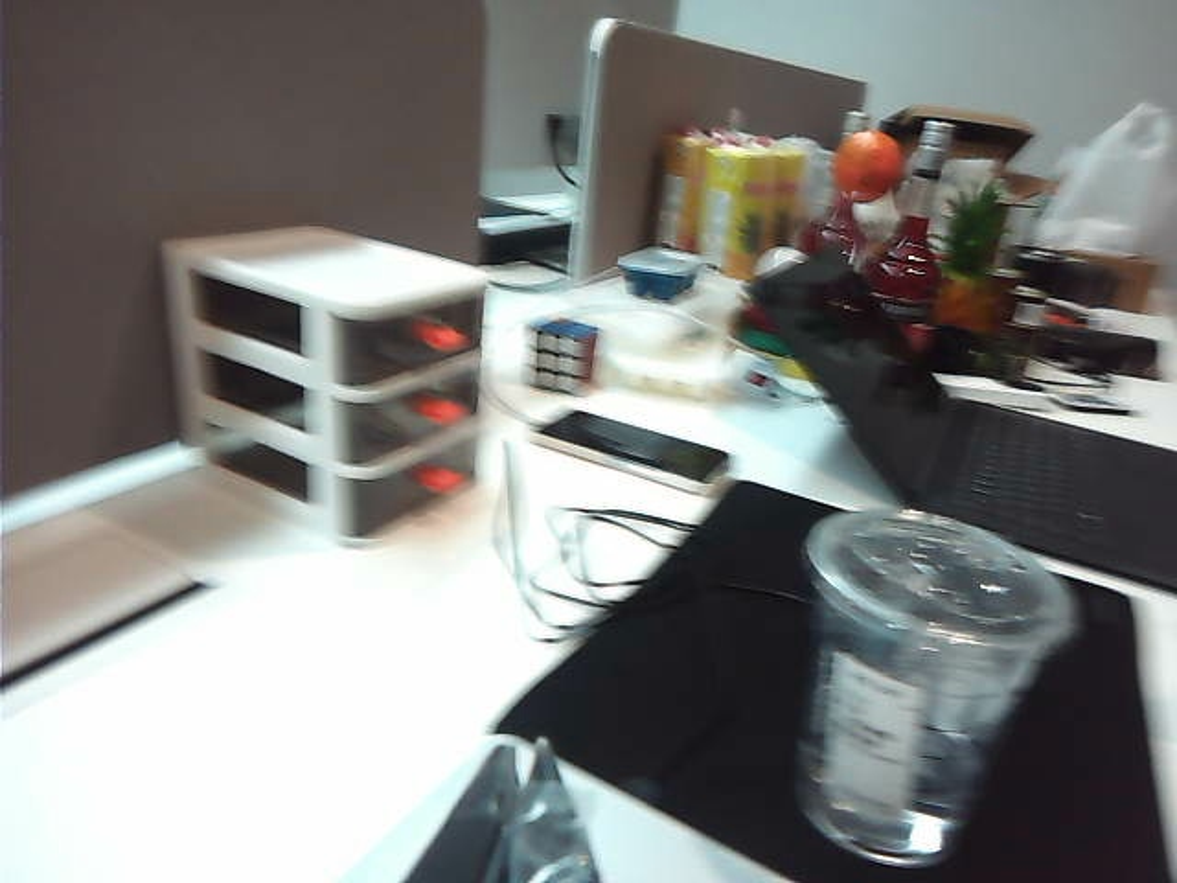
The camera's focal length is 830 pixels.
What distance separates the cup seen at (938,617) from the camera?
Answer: around 29.1 centimeters
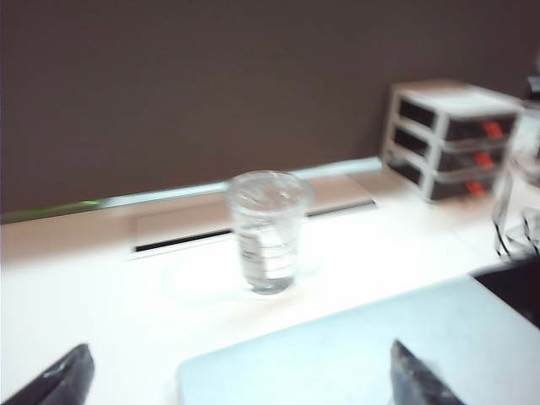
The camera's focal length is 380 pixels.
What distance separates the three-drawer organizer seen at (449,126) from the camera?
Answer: around 55.2 centimeters
